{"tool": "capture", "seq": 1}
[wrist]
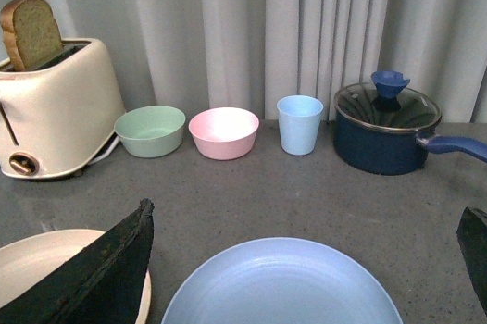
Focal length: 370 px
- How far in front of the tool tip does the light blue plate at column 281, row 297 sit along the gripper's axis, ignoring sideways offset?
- about 17.3 cm
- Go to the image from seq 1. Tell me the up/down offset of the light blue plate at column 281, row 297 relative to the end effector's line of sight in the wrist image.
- 27.2 cm down
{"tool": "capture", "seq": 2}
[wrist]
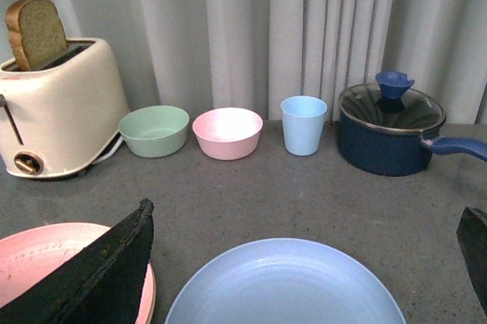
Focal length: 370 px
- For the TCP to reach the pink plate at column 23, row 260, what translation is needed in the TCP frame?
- 28.6 cm left; 25.4 cm down; 20.4 cm forward
